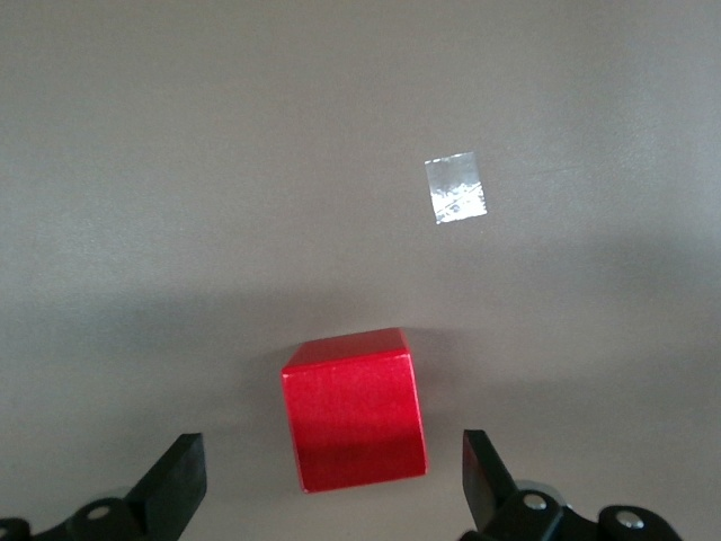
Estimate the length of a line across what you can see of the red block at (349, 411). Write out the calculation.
Actual span ~ 4.9 cm
Edges: (288, 421), (418, 400)
Apparent span = sqrt((418 - 288)**2 + (421 - 400)**2) = 132 px
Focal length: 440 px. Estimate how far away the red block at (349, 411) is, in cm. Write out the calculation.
Depth = focal length * actual span / apparent span = 440 * 4.9 / 132 = 16.3 cm
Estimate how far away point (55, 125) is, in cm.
20.3
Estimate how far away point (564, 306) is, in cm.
20.5
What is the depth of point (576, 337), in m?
0.205
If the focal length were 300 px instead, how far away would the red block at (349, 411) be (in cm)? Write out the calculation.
Depth = focal length * actual span / apparent span = 300 * 4.9 / 132 = 11.1 cm
